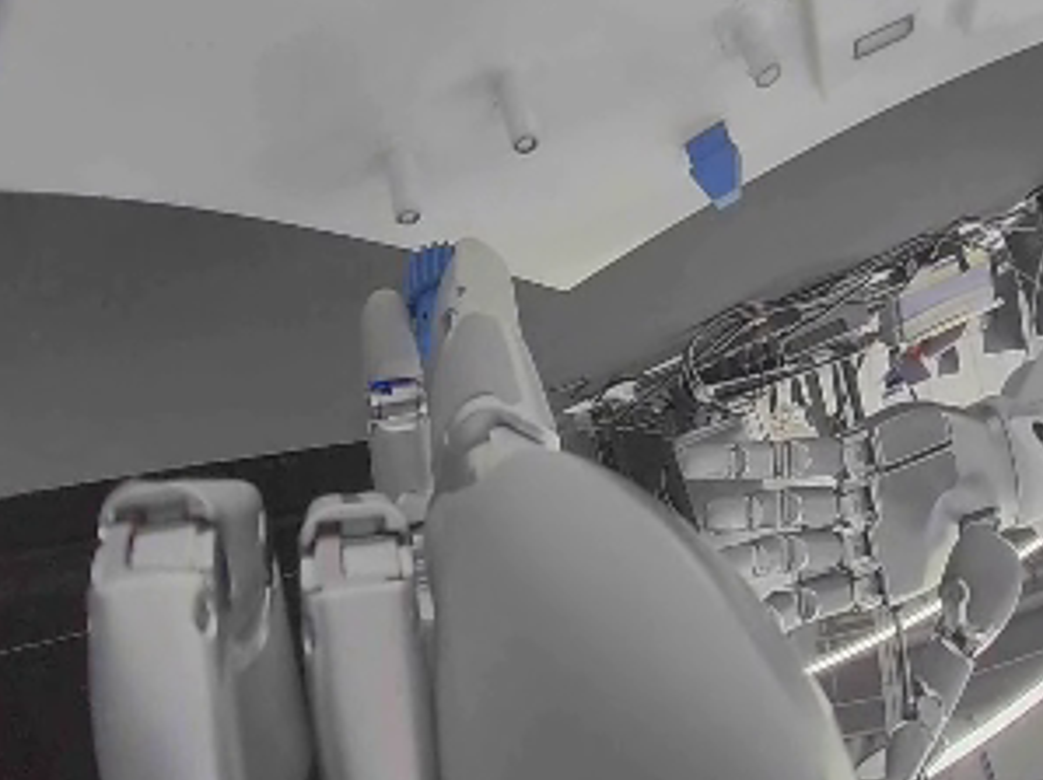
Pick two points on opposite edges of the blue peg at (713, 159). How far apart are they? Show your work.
True size ≈ 2.5 cm
Opposite edges: (701, 135), (734, 201)
Size in the image = √((734 - 701)² + (201 - 135)²) = 74 px
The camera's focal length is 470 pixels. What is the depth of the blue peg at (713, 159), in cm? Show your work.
Depth = focal length × true size / size in the image = 470 × 2.5 / 74 = 15.9 cm
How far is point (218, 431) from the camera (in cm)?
26.8
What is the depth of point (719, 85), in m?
0.145
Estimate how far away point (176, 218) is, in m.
0.105
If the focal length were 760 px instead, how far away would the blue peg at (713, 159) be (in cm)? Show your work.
Depth = focal length × true size / size in the image = 760 × 2.5 / 74 = 25.7 cm
